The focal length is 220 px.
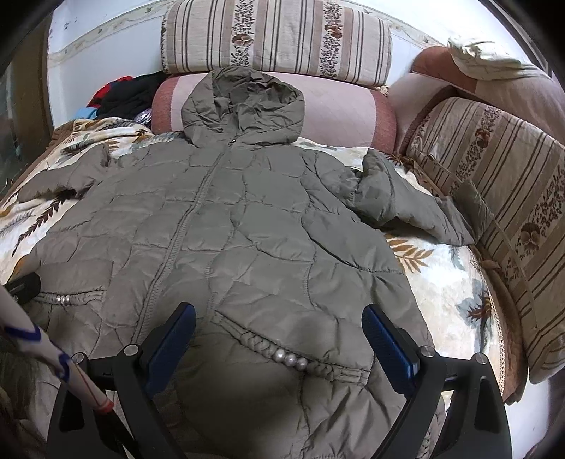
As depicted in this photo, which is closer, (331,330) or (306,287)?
(331,330)

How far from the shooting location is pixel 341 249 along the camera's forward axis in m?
0.236

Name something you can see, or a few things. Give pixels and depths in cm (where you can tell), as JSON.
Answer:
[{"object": "striped floral back cushion", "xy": [279, 39]}, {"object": "hood", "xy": [244, 106], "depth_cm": 47.2}, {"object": "striped side cushion", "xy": [494, 198]}, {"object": "pink bolster cushion", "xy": [339, 109], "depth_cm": 53.5}]

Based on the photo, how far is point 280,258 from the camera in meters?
0.222

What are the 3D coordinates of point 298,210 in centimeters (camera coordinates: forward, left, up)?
(29.8, -2.7, 4.6)

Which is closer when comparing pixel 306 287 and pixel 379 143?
pixel 306 287

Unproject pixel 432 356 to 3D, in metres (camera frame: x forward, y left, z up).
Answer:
(0.060, -0.059, -0.044)

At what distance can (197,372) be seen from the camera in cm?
12.9

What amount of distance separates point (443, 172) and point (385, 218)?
378 millimetres

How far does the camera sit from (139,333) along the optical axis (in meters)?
0.144

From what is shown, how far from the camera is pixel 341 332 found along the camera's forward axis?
16.7cm

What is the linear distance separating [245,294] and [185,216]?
0.142 m

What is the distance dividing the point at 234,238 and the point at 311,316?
0.390ft

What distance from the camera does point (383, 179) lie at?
0.291 meters

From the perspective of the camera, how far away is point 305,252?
232 mm

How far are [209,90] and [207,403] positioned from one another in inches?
21.75

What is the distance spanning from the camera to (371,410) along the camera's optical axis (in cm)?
11.7

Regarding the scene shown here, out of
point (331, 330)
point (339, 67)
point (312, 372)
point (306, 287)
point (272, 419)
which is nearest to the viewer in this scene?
point (272, 419)
